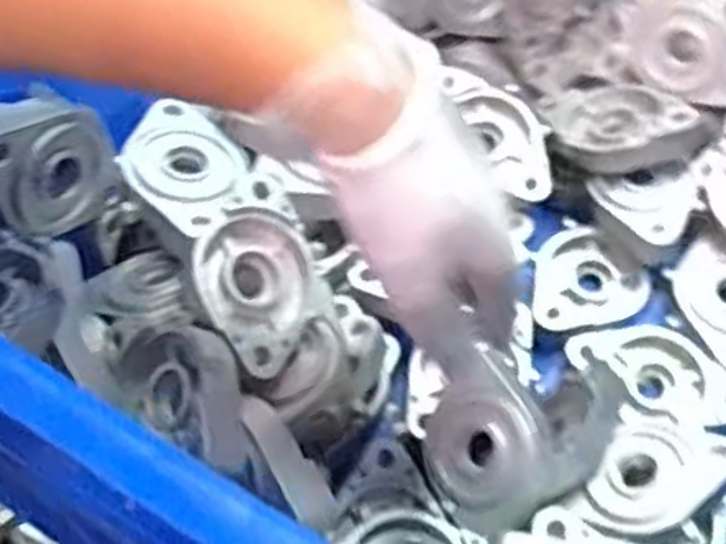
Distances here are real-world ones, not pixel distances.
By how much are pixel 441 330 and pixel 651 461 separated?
0.612ft

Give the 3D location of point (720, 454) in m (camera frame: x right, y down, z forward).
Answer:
(0.183, 0.094, 0.503)

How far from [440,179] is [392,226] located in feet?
0.08

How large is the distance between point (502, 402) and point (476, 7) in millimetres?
267

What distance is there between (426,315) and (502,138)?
0.27 m

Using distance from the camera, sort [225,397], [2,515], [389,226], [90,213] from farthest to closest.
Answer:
[2,515] → [90,213] → [225,397] → [389,226]

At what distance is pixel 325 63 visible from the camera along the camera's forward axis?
31.6cm

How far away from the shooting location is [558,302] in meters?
0.60

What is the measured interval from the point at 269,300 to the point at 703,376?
0.26m

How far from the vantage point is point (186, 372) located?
0.45 m

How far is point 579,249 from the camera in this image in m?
0.61

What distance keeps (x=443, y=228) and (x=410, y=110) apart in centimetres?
4.4

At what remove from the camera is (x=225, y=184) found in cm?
51.2

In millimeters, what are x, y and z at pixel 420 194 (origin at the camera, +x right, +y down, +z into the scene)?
(20, -27, 339)

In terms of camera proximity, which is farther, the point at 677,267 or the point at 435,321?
the point at 677,267

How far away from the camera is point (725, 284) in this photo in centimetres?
59.5

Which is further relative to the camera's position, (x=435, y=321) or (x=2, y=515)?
(x=2, y=515)

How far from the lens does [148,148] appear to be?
52.9 centimetres

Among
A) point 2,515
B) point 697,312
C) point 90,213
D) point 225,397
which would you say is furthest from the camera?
point 2,515

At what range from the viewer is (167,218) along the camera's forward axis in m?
0.50

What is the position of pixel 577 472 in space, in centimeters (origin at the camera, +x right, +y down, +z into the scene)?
(11.0, 10.2, 50.2)

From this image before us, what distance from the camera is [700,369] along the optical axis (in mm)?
565

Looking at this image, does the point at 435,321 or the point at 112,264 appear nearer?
the point at 435,321
